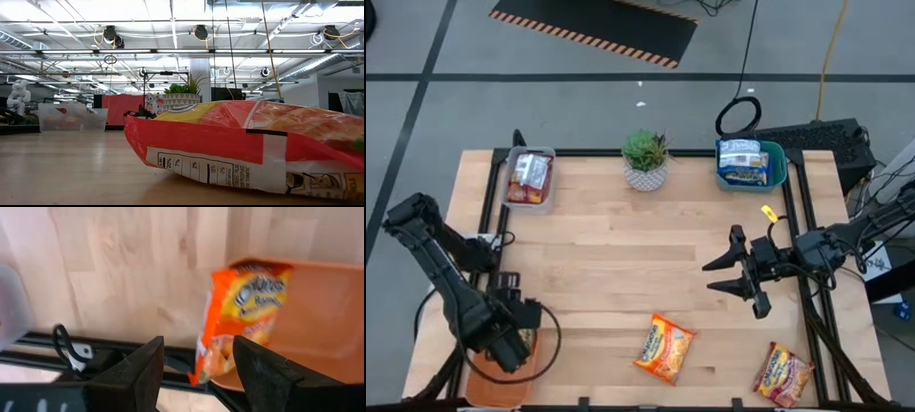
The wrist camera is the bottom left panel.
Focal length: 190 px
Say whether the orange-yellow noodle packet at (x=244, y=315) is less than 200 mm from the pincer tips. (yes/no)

Yes.

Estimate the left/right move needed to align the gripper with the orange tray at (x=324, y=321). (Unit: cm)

17.6 right

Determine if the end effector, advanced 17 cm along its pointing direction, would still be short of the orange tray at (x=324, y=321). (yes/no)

No.

